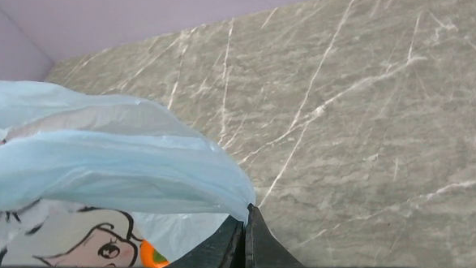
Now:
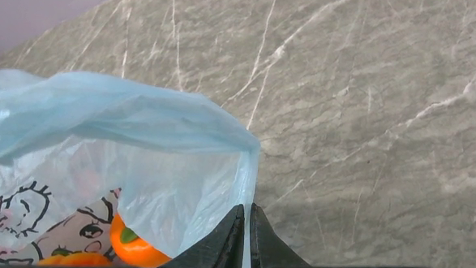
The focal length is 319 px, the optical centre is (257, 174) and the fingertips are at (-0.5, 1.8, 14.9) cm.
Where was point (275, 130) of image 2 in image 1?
[306, 180]
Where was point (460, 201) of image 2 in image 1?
out of view
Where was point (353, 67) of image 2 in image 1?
[385, 137]
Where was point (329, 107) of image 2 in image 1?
[358, 169]
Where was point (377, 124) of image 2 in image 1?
[400, 192]
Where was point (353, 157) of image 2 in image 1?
[375, 218]
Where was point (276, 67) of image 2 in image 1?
[314, 123]
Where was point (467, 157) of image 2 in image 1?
out of view
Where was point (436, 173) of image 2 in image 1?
[449, 246]
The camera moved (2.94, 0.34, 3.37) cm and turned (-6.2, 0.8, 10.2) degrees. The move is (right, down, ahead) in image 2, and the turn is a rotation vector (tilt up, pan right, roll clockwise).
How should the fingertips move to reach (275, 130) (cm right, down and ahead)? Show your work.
Match in image 1: (306, 180)
Lens distortion: small
Without the rotation = (306, 180) rotated by (6.2, -0.8, -10.2) degrees = (299, 137)
Disparity in x = 299 - 275 = 24 px
Pixels from centre = 299 - 257 = 42 px
Depth = (focal length * move right - pixels from centre * move ahead) / disparity = (319 * 2.94 - 42 * 3.37) / 24 = (937.86 - 141.54) / 24 = 796.32 / 24 = 33.2 cm
Right of the camera = (x - centre x) * depth / focal length = (275 - 257) * 33.2 / 319 = 1.9 cm
Down from the camera = (y - centre y) * depth / focal length = (130 - 174) * 33.2 / 319 = -4.6 cm
Offset = (right, down, depth) - fingertips = (1.9, -4.6, 33.2) - (-0.5, 1.8, 14.9) = (2.4, -6.4, 18.3) cm
Between the fingers? no
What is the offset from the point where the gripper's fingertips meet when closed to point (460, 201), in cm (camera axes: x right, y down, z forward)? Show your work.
Match in image 1: out of view, so can't triangulate
Estimated depth ≈ 24.0 cm
Right of the camera = (x - centre x) * depth / focal length = (460 - 257) * 24.0 / 319 = 15.3 cm
Down from the camera = (y - centre y) * depth / focal length = (201 - 174) * 24.0 / 319 = 2.0 cm
Offset = (right, down, depth) - fingertips = (15.3, 2.0, 24.0) - (-0.5, 1.8, 14.9) = (15.8, 0.2, 9.1) cm
Between the fingers? no
